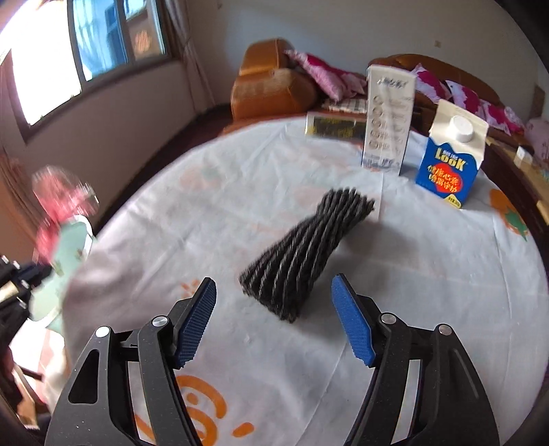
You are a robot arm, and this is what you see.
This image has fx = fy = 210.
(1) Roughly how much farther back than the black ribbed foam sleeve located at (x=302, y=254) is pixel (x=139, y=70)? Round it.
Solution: approximately 102 centimeters
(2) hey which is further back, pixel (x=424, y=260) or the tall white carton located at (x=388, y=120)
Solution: the tall white carton located at (x=388, y=120)
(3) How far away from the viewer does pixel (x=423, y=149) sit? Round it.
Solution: approximately 26 centimeters
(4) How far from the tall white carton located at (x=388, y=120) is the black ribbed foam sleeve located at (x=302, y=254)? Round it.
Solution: approximately 19 centimeters
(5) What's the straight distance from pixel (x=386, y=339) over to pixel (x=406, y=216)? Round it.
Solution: approximately 16 centimeters
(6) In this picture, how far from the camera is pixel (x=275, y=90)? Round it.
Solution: approximately 94 centimeters
